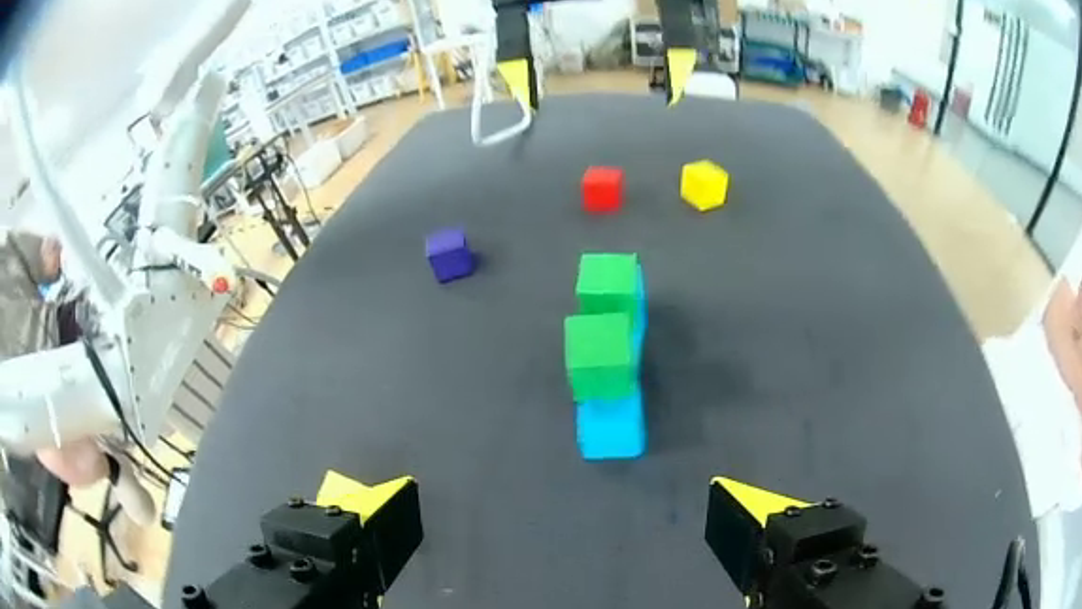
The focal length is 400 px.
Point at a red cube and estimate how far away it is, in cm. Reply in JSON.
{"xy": [606, 180], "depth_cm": 32.2}
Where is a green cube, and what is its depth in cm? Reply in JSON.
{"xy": [600, 357], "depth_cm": 17.3}
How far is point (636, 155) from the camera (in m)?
0.41
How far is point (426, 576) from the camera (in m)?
0.17
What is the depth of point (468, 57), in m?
3.04
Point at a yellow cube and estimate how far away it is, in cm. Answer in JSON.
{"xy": [705, 180], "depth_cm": 31.5}
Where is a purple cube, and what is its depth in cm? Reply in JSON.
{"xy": [449, 255], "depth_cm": 28.6}
